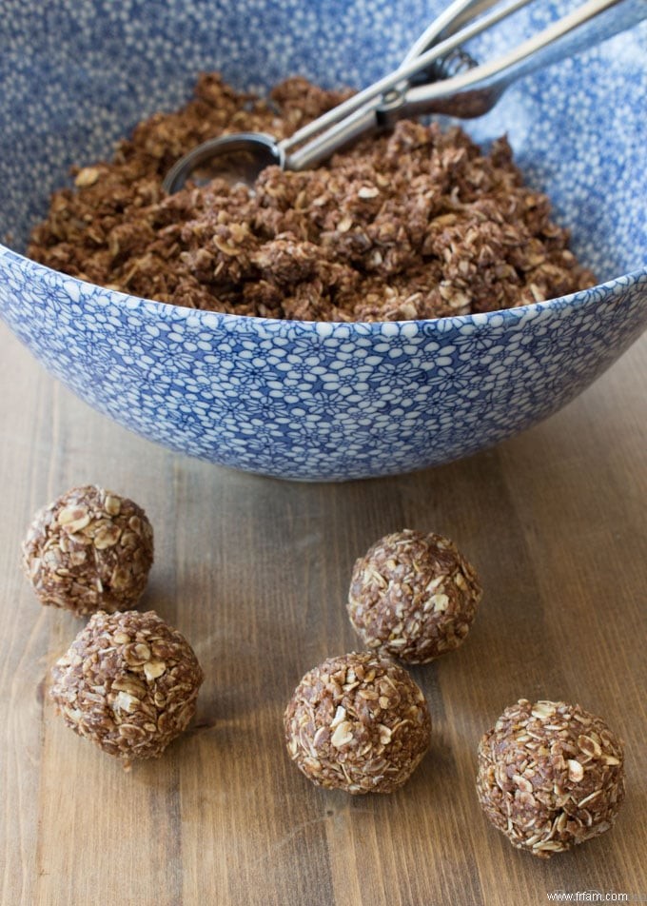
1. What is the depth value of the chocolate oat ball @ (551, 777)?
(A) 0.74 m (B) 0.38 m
B
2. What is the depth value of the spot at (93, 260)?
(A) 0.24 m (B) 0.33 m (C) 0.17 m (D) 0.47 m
D
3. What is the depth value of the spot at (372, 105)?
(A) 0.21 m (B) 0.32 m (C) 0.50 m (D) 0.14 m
C
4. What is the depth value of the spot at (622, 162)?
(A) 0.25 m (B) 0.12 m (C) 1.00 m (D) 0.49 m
D
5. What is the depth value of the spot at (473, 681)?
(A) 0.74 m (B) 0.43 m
B
